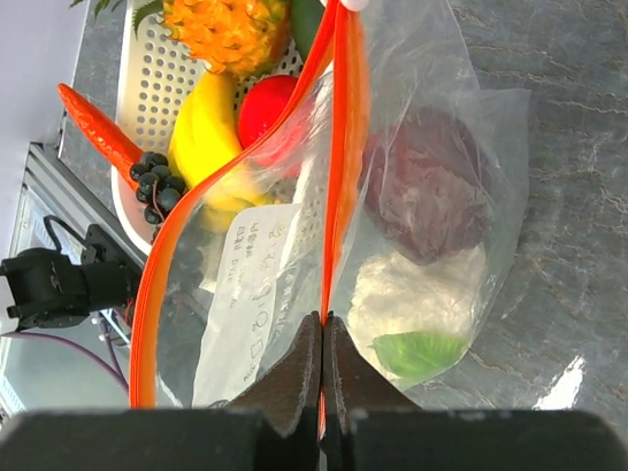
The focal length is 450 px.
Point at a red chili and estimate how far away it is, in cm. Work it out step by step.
Position in the image: (98, 128)
Opposite edges: (90, 142), (113, 122)
Apparent size = sqrt((113 - 90)**2 + (142 - 122)**2) = 30 px
Actual size ~ 2.7 cm
Distance = focal length * actual size / apparent size = 450 * 2.7 / 30 = 40.5 cm
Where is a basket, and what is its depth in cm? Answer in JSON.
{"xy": [160, 74], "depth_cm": 44.2}
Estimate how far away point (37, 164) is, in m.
0.713
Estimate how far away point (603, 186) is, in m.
0.298
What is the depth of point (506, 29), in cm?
31.9
